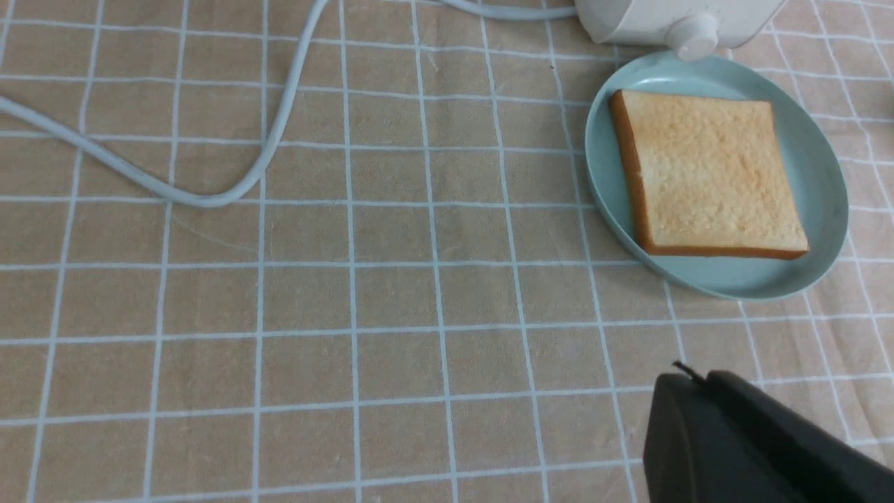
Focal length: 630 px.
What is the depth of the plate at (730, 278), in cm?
38.4
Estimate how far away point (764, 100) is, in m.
0.431
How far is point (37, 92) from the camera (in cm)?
33.5
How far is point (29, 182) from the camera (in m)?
0.316
